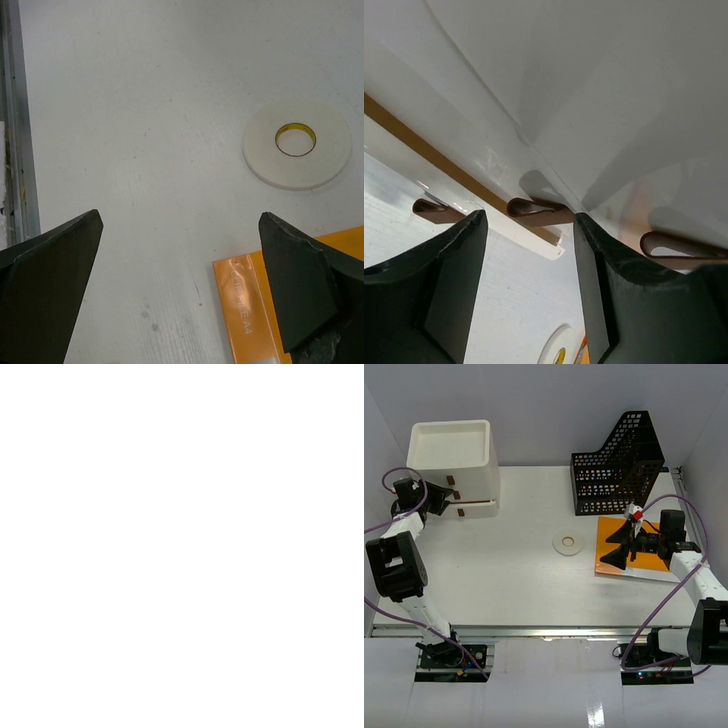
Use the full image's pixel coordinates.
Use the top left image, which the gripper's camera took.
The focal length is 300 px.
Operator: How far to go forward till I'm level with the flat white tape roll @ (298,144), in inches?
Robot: Approx. 6.1 in.
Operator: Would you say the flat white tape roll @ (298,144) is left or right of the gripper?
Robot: Right.
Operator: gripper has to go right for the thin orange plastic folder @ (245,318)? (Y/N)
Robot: Y.
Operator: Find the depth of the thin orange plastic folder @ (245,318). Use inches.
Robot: Approx. 9.8 in.
